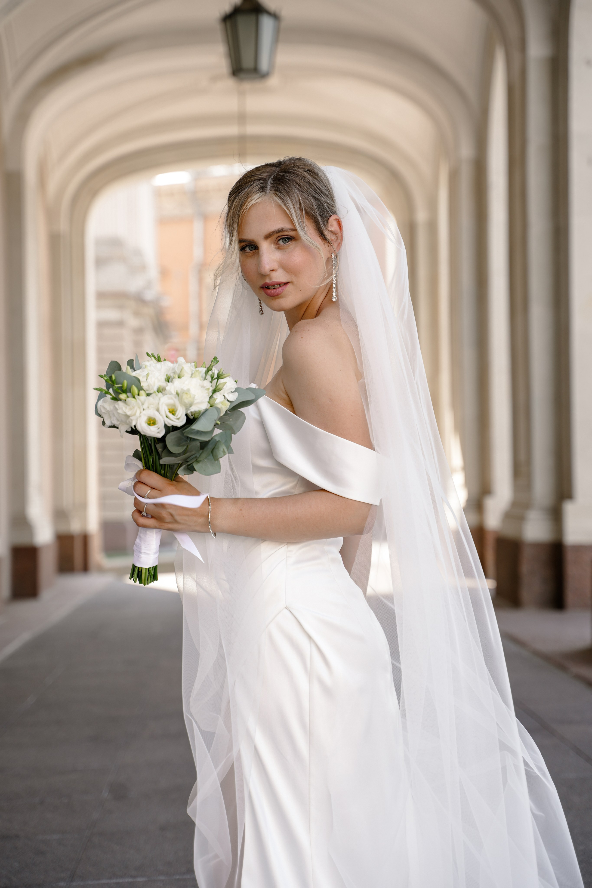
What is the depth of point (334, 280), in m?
2.407
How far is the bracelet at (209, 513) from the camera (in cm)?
232.0
